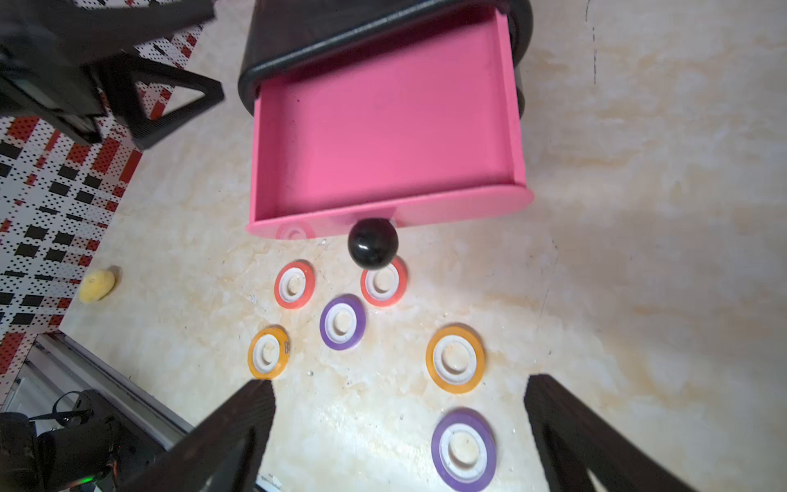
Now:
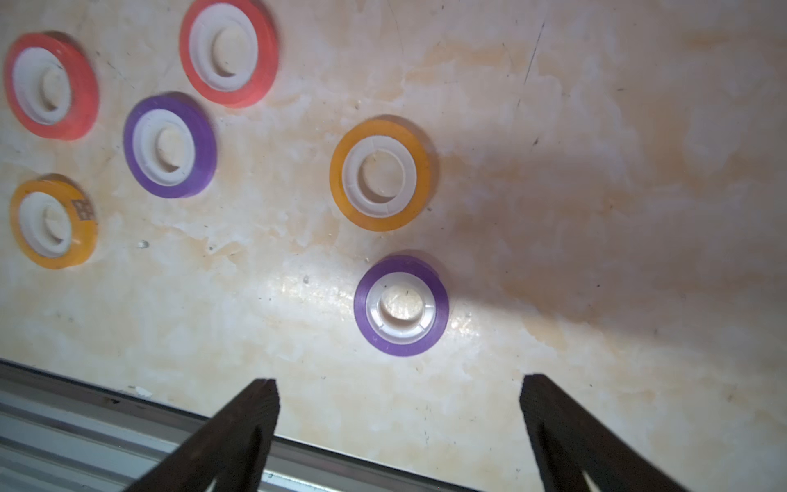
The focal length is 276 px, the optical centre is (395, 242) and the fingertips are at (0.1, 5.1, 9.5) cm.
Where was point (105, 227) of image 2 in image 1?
[293, 359]
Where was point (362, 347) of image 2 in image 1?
[433, 478]
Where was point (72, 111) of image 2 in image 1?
[301, 297]
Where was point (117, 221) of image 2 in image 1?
[300, 356]
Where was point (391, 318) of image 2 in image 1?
[456, 459]
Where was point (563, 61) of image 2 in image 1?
[561, 309]
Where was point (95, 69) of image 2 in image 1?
[316, 277]
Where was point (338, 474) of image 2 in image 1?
out of view
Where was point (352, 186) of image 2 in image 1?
[437, 361]
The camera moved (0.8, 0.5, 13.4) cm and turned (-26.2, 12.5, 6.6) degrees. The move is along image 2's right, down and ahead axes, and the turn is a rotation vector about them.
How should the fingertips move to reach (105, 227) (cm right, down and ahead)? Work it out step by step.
Same point in image 1: (293, 359)
Lens distortion: small
Corrected for the turn = (293, 359) rotated by (26.2, -12.5, -6.6) degrees = (238, 245)
Shift in x = 238 - 105 = 133 px
Pixels from centre = 238 - 395 = -157 px
Depth = (focal length · move right - pixels from centre · move ahead) / shift = (276 · 0.8 - (-157) · 13.4) / 133 = (220.8 - (-2103.8)) / 133 = 2324.6 / 133 = 17.5 cm
Right of the camera = (x - centre x) · depth / focal length = (105 - 395) · 17.5 / 276 = -18.4 cm
Down from the camera = (y - centre y) · depth / focal length = (227 - 242) · 17.5 / 276 = -1.0 cm
From the fingertips = (right, down, depth) - fingertips = (-18.4, -1.0, 17.5) - (0.1, 5.1, 9.5) = (-18.5, -6.1, 8.0) cm
Between the fingers? no
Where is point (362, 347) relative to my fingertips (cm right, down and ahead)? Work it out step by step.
Same point in image 1: (433, 478)
Lens distortion: small, but non-square pixels can throw off triangulation
Depth by eye ≈ 17.1 cm
Right of the camera ≈ -2.1 cm
Down from the camera ≈ 6.1 cm
From the fingertips = (right, down, depth) - fingertips = (-2.1, 6.1, 17.1) - (0.1, 5.1, 9.5) = (-2.2, 1.0, 7.6) cm
Between the fingers? no
